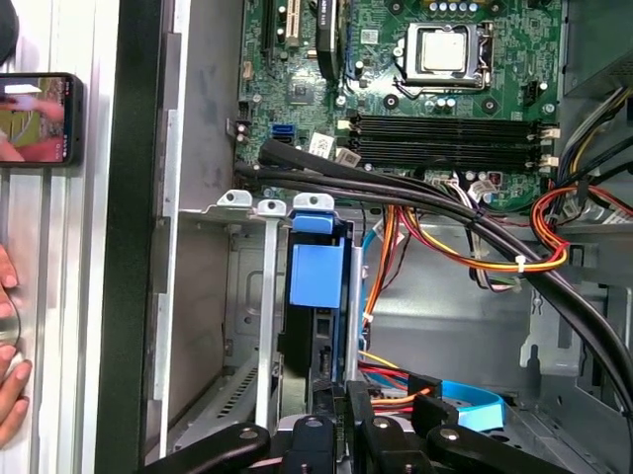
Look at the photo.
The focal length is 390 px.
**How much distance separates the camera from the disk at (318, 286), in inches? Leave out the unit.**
6.5

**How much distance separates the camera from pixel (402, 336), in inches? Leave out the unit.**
12.5

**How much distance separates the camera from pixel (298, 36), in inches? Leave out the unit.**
11.7

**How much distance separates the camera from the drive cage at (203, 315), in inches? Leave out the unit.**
10.5

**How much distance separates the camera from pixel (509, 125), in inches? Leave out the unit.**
11.5

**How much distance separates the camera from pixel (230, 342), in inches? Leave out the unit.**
12.7

